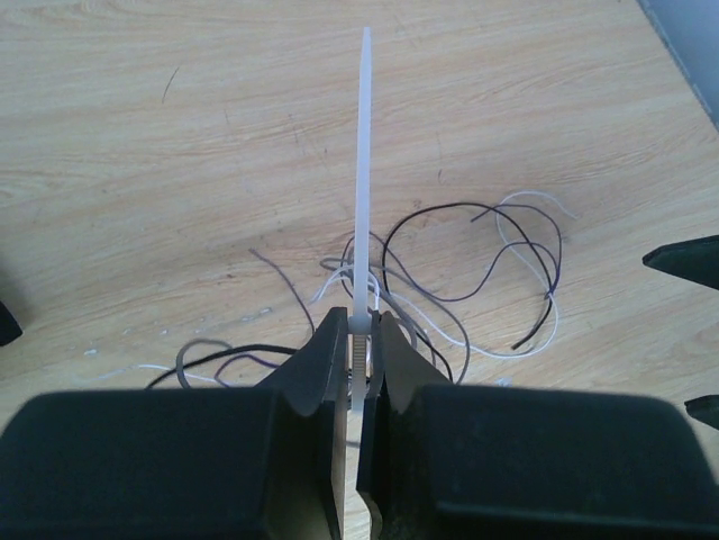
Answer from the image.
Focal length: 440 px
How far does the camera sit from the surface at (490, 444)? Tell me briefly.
It's roughly 0.032 m from the lens.
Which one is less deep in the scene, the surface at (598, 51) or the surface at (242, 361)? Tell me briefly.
The surface at (242, 361) is closest.
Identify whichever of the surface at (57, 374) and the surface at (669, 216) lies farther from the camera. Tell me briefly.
The surface at (669, 216) is the farther one.
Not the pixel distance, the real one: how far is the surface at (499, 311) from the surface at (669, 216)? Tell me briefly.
Straight line: 0.260 m.
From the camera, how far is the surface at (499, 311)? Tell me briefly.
It's 0.418 m away.
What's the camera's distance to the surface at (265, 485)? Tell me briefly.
I'd estimate 0.038 m.
